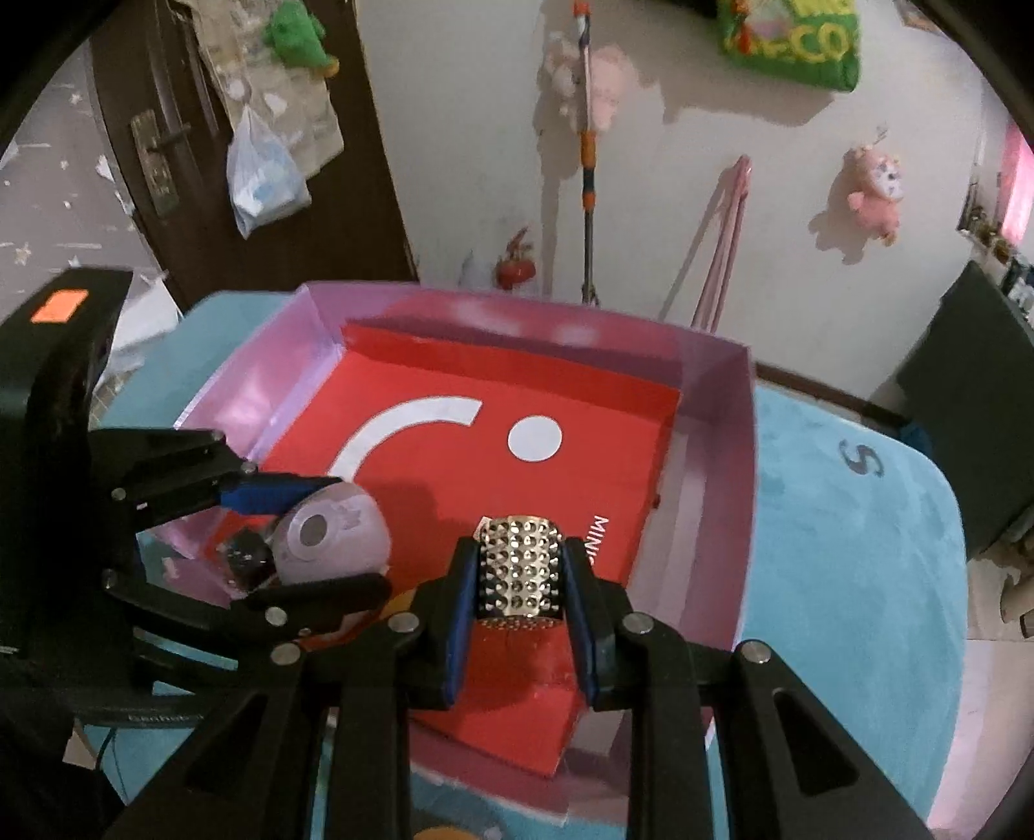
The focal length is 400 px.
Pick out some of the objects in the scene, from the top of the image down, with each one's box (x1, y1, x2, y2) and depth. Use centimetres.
- orange and gray pole: [573, 2, 599, 306]; 100.7 cm
- white plastic bag: [227, 105, 311, 238]; 58.5 cm
- pink strap: [691, 155, 752, 333]; 104.4 cm
- red toy: [496, 227, 536, 291]; 112.8 cm
- pink box: [158, 282, 755, 822]; 18.3 cm
- red cardboard sheet: [262, 325, 679, 775]; 24.7 cm

